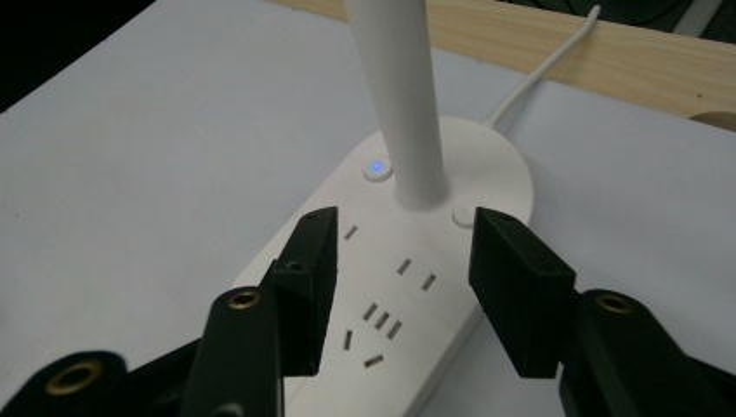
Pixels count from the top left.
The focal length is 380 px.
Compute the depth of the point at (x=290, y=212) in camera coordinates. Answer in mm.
230 mm
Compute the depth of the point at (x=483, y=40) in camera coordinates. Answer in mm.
298 mm
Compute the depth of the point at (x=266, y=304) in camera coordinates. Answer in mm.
66 mm
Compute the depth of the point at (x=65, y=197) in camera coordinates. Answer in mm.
292 mm
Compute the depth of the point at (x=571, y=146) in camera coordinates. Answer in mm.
209 mm
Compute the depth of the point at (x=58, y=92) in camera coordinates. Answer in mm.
380 mm
